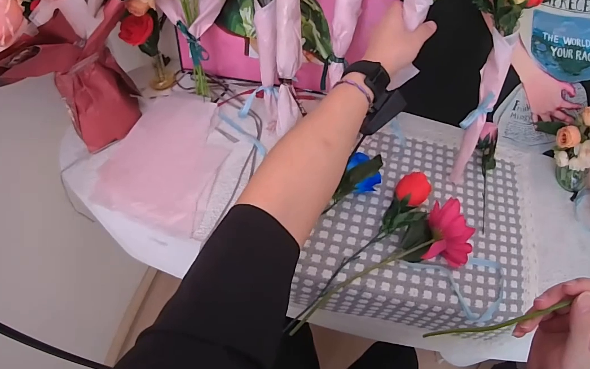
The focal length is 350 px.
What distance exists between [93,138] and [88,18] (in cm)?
25.6

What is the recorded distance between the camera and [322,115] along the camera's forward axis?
1.142 feet

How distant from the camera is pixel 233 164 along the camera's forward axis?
22.68 inches

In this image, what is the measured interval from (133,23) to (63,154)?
1.003ft

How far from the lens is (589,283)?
18.1 centimetres

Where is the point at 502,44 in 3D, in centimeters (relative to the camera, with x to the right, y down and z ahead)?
(29.6, -19.5, 40.0)

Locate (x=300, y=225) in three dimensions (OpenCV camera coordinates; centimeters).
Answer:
(0.5, 3.8, 31.9)

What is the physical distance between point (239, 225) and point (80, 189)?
439 millimetres

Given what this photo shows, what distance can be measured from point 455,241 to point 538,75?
34.8 centimetres

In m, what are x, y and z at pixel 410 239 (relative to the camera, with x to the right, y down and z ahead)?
(0.163, 0.078, 0.468)

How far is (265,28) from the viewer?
50.7 centimetres

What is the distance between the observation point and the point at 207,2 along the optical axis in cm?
53.5

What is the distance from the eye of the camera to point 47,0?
1.034 ft

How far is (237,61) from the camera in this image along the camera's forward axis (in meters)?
0.680

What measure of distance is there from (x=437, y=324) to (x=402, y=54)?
15.79 inches

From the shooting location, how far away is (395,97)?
1.373 ft

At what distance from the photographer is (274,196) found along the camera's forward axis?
30.3 cm
